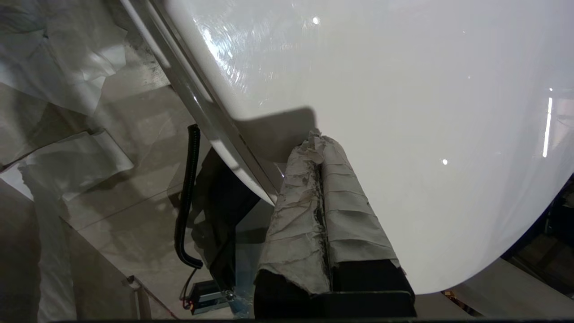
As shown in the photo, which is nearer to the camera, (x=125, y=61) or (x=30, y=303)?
(x=30, y=303)

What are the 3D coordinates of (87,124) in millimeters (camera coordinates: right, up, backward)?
(-382, 72, -548)

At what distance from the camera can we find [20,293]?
1.307 feet

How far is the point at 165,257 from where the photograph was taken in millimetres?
775

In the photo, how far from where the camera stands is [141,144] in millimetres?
614

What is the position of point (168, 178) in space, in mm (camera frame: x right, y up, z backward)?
(-281, -37, -676)

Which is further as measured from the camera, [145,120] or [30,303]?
[145,120]

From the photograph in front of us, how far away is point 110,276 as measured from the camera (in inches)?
26.73

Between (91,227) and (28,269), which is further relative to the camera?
(91,227)

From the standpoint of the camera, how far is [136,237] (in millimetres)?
703

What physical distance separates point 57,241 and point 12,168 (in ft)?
0.485

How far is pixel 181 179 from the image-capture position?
0.693 metres

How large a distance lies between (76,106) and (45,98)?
0.042 m

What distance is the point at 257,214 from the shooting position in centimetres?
53.4

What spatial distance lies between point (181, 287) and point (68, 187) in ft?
1.478

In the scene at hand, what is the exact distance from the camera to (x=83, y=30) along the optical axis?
1.528ft

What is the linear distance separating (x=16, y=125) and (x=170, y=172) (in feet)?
0.902

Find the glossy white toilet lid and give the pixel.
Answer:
[380, 89]
